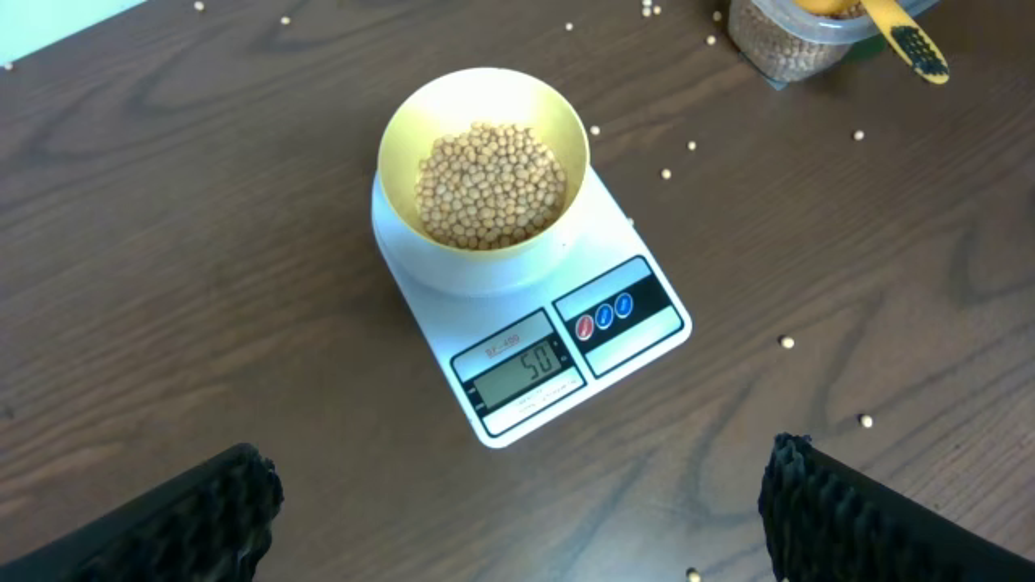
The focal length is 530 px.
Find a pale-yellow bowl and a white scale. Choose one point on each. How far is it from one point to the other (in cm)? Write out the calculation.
Pale-yellow bowl: at (497, 96), depth ≈ 32.8 cm
White scale: at (537, 345), depth ≈ 32.7 cm
Gap in the image plane ≈ 15.7 cm
Depth gap = 32.8 - 32.7 = 0.1 cm
Straight-line distance = √(gap in the image plane² + depth gap²) = √(15.7² + 0.1²) = 15.7 cm
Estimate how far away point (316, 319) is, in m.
0.356
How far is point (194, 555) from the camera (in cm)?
7.6
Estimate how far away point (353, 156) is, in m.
0.396
